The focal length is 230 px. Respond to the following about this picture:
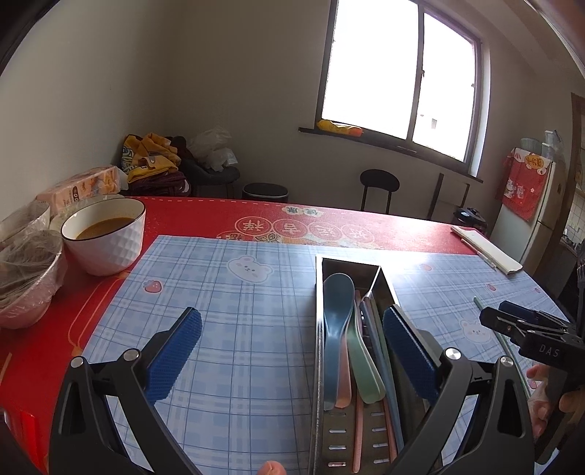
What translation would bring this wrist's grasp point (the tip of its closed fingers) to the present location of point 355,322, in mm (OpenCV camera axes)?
(66, 46, 82)

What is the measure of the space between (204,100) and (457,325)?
4.382ft

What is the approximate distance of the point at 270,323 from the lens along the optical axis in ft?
0.765

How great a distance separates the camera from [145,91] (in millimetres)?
695

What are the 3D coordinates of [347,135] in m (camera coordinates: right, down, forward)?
(0.315, -0.599, 1.125)

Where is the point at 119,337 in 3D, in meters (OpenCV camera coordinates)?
(-0.181, 0.100, 0.170)

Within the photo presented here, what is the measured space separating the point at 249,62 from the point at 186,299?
47.97 inches

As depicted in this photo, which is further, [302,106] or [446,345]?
[302,106]

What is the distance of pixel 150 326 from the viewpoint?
196 millimetres

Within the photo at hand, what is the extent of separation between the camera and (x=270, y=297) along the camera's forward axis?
0.270 meters

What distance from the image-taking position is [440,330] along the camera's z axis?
236 mm

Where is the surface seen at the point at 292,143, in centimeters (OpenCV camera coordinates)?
(1.0, -54.3, 114.0)

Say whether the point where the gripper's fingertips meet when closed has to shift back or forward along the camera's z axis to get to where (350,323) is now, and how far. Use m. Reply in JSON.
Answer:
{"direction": "forward", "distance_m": 0.080}

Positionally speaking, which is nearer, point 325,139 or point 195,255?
point 195,255

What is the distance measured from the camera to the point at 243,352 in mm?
195

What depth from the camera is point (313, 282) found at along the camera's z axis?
0.304 meters

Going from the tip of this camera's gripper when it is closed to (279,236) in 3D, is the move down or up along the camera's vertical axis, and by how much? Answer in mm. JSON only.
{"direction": "up", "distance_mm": 47}

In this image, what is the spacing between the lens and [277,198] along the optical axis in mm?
1049

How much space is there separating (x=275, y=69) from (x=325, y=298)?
3.970 feet

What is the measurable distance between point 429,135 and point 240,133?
4.366 ft

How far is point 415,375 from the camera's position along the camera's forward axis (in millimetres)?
68

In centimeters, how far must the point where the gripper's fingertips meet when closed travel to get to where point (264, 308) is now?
13.1

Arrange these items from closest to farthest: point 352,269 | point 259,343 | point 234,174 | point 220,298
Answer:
point 259,343, point 220,298, point 352,269, point 234,174

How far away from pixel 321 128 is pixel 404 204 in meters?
0.757

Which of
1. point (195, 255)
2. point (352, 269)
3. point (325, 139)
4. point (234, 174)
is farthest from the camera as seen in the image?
point (325, 139)

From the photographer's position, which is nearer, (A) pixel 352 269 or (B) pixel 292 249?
(A) pixel 352 269

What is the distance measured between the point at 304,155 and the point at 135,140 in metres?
0.862
